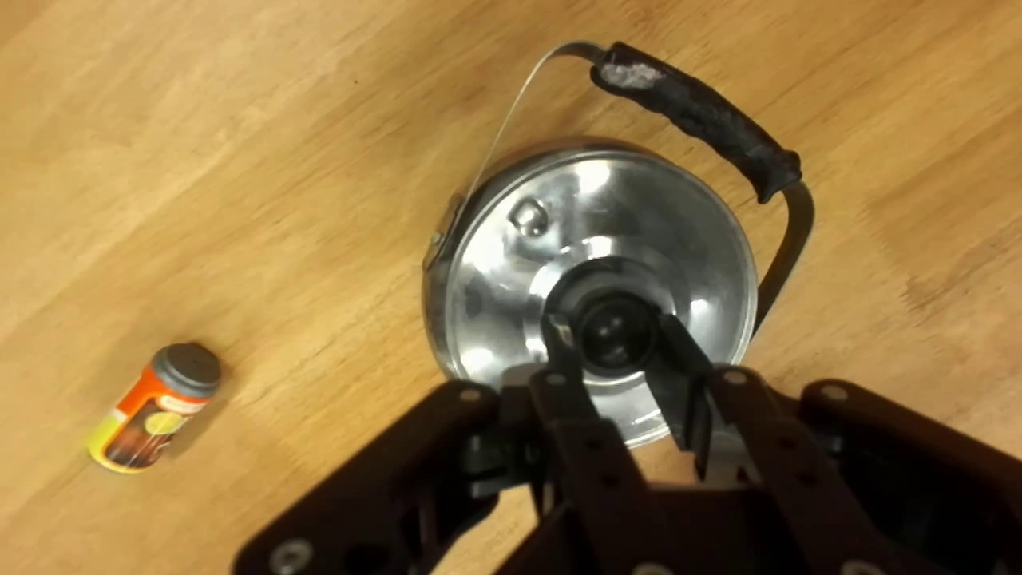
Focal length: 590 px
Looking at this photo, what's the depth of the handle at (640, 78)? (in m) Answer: Around 0.179 m
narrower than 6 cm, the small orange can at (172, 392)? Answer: Yes
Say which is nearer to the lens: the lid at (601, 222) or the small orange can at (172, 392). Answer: The lid
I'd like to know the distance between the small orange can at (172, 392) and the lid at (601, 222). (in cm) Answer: Around 18.7 cm
